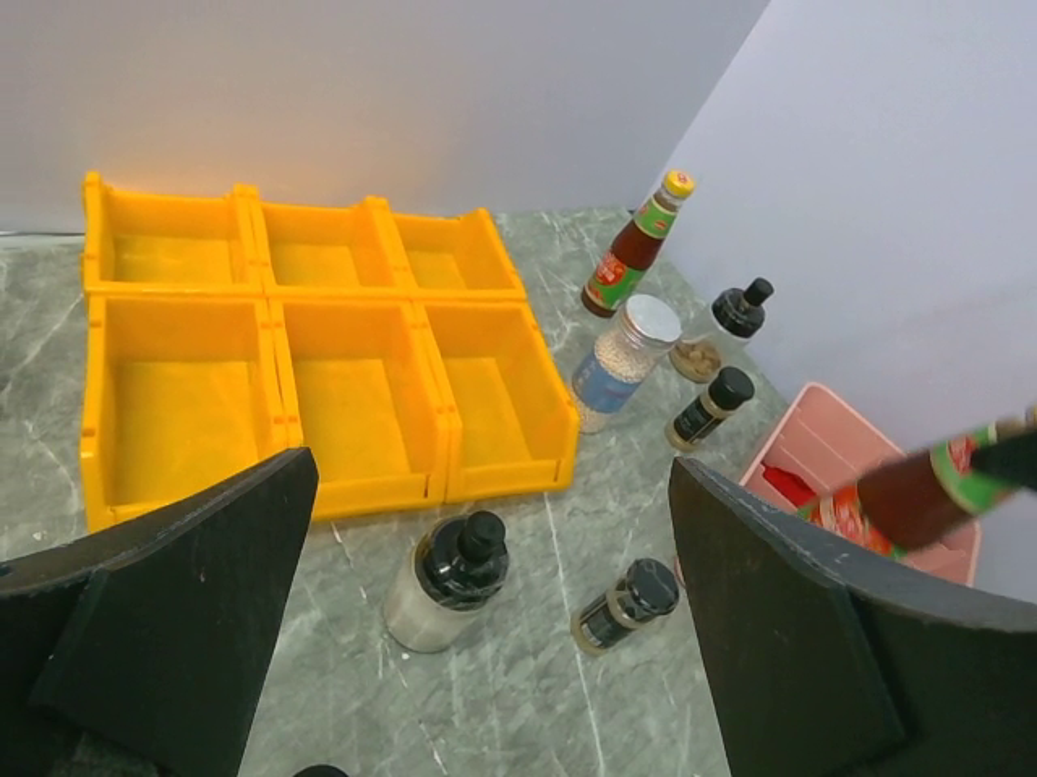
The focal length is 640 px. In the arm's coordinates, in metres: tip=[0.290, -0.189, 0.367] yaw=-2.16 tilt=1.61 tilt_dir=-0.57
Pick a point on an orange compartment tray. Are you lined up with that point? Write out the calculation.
Orange compartment tray: pixel (506, 473)
Where the gripper would land if it went straight down: (300, 768)
Gap right in the picture ≈ 0.112 m
Gap up in the picture ≈ 0.220 m
Picture right, in the arm's axes = (cos(yaw), sin(yaw)) = (cos(-2.16), sin(-2.16)) = (-0.556, -0.831)
Picture up, in the arm's axes = (-sin(yaw), cos(yaw)) = (0.831, -0.556)
Move = gap right * picture right + gap up * picture up = 0.112 * (-0.556, -0.831) + 0.220 * (0.831, -0.556) = (0.121, -0.215) m
Target = tip + move = (0.290, -0.189) + (0.121, -0.215) = (0.411, -0.404) m
Length of the move = sqrt(0.121^2 + (-0.215)^2) = 0.247 m
Lined up (within 0.02 m)? 0.247 >= 0.02, so no
